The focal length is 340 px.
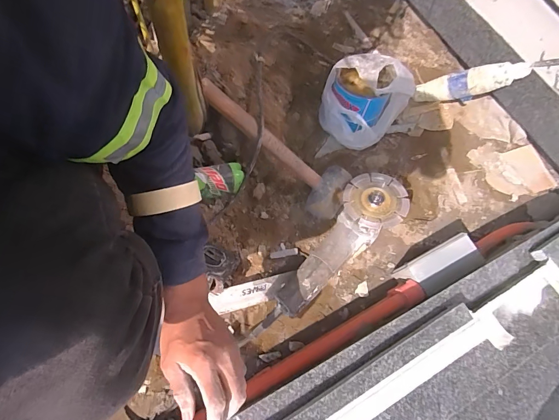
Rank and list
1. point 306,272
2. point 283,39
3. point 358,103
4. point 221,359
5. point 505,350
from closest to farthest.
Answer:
1. point 221,359
2. point 505,350
3. point 306,272
4. point 358,103
5. point 283,39

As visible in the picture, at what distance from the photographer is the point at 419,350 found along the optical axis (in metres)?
0.420

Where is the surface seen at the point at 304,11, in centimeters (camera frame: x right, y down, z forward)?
(6.2, -50.9, 87.9)

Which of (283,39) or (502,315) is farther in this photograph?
(283,39)

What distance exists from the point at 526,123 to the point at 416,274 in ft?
1.310

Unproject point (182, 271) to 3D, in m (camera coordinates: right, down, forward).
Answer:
(-0.110, 0.068, 0.372)

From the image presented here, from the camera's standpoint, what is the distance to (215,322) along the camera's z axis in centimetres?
38.5

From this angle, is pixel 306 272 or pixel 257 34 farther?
pixel 257 34

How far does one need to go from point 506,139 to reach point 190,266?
0.722m

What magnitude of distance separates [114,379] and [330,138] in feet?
2.067

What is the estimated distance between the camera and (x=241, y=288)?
58.0 cm

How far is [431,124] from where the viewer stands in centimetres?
76.3

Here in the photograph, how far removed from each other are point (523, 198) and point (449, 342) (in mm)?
430

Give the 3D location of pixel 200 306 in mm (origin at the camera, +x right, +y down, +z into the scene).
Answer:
(-92, 112, 388)

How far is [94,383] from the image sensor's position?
6.35 inches

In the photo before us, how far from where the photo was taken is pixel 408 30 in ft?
2.732

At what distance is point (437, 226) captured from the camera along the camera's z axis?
67.9 centimetres

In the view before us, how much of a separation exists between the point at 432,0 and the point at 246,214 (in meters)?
0.606

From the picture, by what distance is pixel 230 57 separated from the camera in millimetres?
609

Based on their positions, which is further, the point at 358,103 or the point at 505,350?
the point at 358,103

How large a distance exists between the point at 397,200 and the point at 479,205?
0.714 feet

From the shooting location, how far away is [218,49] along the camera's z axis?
598mm

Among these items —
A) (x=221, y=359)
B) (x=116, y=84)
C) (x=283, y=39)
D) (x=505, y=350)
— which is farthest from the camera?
(x=283, y=39)
